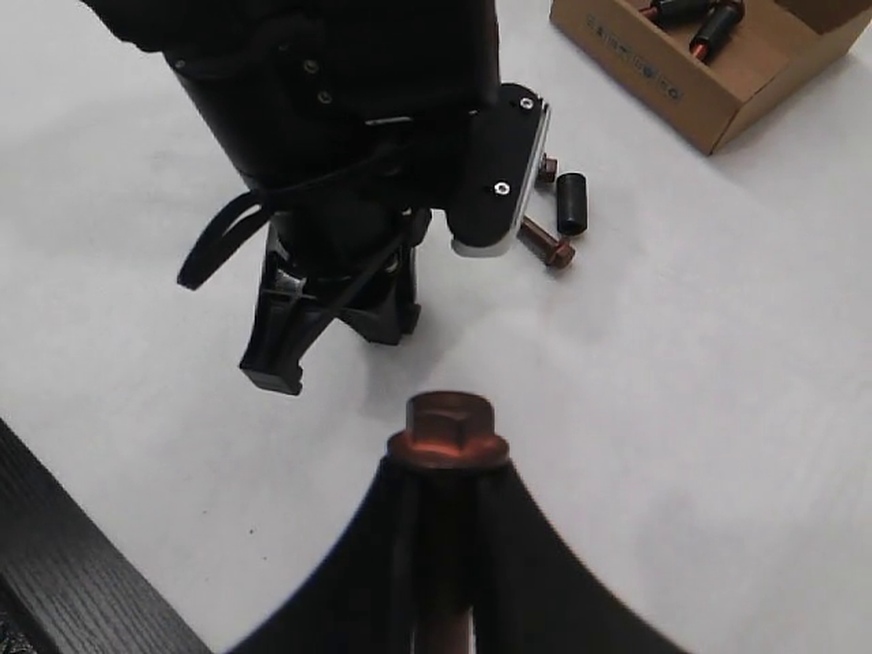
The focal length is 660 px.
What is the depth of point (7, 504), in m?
0.33
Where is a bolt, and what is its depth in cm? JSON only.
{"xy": [448, 427], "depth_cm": 10.5}
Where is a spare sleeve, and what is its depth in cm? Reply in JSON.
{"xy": [572, 203], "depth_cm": 39.2}
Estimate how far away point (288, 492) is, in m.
0.34
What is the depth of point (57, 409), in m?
0.35
